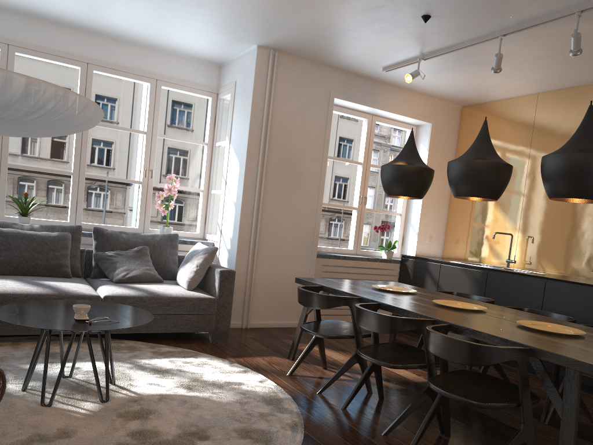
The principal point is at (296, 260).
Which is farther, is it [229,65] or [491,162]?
[229,65]

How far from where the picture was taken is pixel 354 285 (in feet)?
13.3

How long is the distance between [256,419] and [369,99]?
403cm

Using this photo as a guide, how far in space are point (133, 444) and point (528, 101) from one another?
17.3ft

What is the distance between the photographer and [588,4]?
3.41m

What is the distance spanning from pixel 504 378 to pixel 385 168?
185 cm

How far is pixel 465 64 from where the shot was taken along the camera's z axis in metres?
4.87

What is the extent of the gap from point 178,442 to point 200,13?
351 cm

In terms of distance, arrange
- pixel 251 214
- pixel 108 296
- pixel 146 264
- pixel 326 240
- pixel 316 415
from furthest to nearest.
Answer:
pixel 326 240, pixel 251 214, pixel 146 264, pixel 108 296, pixel 316 415

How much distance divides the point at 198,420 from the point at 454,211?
4.67 metres

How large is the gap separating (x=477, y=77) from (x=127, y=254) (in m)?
3.87

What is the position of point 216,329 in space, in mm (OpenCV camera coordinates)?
(-698, 604, 4492)

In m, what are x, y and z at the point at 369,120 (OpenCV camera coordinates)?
(0.85, -1.65, 6.01)

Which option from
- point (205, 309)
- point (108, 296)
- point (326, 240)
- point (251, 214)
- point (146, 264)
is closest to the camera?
point (108, 296)

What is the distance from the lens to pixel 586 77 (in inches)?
191

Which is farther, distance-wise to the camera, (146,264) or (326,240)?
(326,240)

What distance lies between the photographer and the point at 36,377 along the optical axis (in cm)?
314

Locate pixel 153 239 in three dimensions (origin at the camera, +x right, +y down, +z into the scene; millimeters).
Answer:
(-1404, -210, 5018)

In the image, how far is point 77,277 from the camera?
4.58 meters

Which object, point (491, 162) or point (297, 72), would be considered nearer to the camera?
point (491, 162)

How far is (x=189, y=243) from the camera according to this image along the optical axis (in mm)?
5514

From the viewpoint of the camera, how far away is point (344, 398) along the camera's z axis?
3414mm

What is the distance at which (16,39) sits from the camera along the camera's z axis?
15.7 feet
